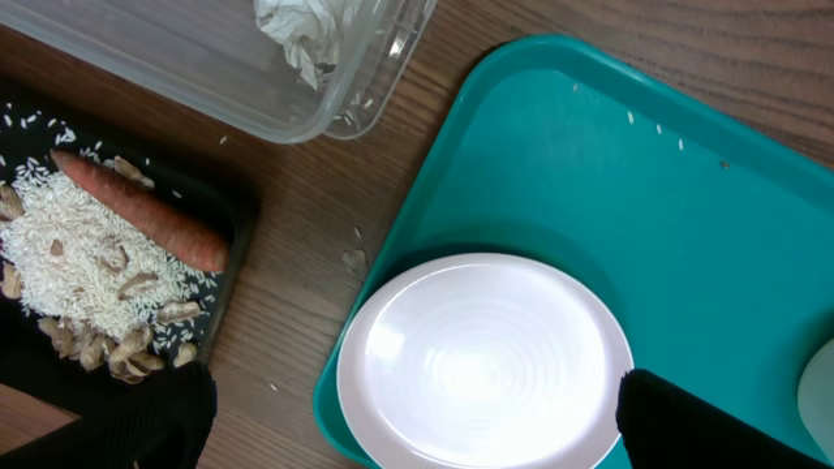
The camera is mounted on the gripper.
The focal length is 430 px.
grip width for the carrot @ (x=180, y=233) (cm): 2
